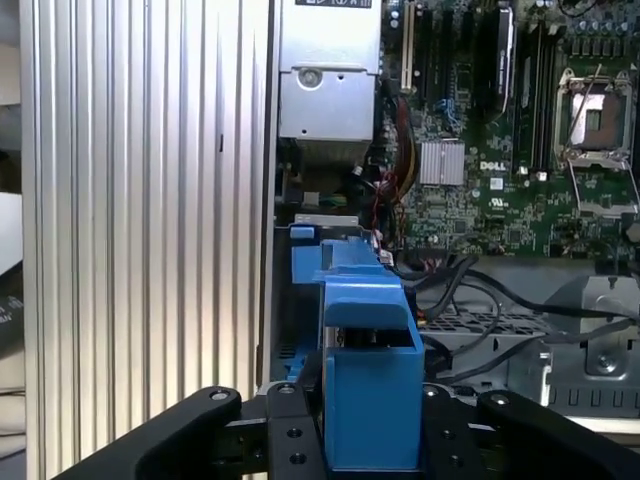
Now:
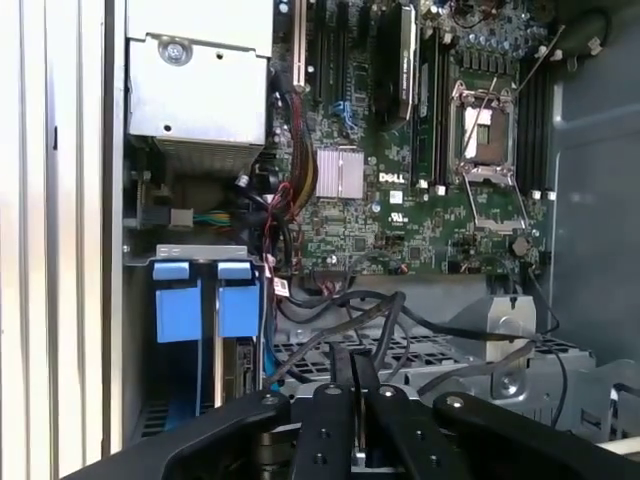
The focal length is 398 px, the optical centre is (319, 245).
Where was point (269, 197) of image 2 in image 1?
[378, 183]
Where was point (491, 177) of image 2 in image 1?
[601, 162]
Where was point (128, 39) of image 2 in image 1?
[280, 72]
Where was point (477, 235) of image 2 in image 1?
[583, 220]
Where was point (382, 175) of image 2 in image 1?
[483, 163]
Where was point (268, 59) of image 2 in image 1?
[376, 75]
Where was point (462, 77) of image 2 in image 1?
[570, 65]
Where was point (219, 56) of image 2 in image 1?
[340, 77]
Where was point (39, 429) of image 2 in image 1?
[206, 356]
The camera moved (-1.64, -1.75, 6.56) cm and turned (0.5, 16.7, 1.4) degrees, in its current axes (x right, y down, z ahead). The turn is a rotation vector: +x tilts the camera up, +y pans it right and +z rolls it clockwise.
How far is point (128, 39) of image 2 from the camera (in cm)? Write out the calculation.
Match in image 1: (280, 72)
Lens distortion: small
Without the rotation = (280, 72) rotated by (-0.5, -16.7, -1.4) degrees = (152, 66)
Shift in y = 66 − 39 = 27 px
Pixels from centre = 66 − 245 = -179 px
Depth = (focal length × move down − pixels from centre × move ahead) ÷ shift = (398 × (-1.75) − (-179) × 6.56) ÷ 27 = (-696.5 − (-1174.24)) ÷ 27 = 477.74 ÷ 27 = 17.7 cm
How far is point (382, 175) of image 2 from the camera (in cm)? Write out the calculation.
Match in image 1: (483, 163)
Lens distortion: small
Without the rotation = (483, 163) rotated by (-0.5, -16.7, -1.4) degrees = (357, 170)
Shift in x = 357 − 382 = -25 px
Pixels from centre = 357 − 319 = 38 px
Depth = (focal length × move right − pixels from centre × move ahead) ÷ shift = (398 × (-1.64) − 38 × 6.56) ÷ (-25) = (-652.72 − 249.28) ÷ (-25) = -902 ÷ (-25) = 36.1 cm
